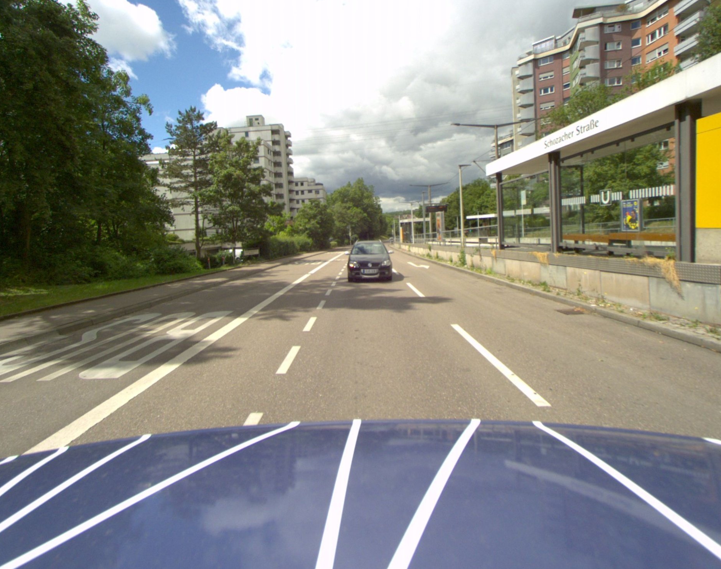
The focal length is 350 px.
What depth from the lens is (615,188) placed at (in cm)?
2999

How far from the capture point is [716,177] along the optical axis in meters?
4.68

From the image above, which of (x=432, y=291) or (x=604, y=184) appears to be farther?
(x=604, y=184)

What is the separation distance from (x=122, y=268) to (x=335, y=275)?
1115 cm

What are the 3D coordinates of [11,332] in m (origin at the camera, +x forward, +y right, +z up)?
(6.86, -6.75, -0.90)

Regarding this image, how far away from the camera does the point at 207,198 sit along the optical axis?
24118 mm

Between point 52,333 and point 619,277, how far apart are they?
1071cm

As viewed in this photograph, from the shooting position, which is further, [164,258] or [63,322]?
[164,258]

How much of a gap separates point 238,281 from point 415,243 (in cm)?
2496

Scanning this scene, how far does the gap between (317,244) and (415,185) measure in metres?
18.0

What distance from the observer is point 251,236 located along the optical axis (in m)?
27.1

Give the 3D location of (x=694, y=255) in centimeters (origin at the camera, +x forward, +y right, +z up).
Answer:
(519, 491, 44)

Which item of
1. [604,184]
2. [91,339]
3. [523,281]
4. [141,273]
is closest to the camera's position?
[91,339]

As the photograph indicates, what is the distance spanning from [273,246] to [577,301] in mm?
24698

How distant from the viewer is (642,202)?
6.05 meters

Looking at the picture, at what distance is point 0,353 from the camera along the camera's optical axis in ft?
18.0

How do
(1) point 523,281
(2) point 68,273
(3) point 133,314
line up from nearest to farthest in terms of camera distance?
(3) point 133,314 < (1) point 523,281 < (2) point 68,273

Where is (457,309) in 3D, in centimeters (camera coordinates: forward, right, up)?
(810, 219, -54)

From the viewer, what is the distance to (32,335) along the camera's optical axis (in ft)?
21.6

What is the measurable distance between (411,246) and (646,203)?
1209 inches

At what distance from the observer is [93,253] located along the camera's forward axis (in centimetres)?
1781

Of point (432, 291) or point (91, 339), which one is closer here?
point (91, 339)

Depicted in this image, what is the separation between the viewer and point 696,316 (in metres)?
5.25
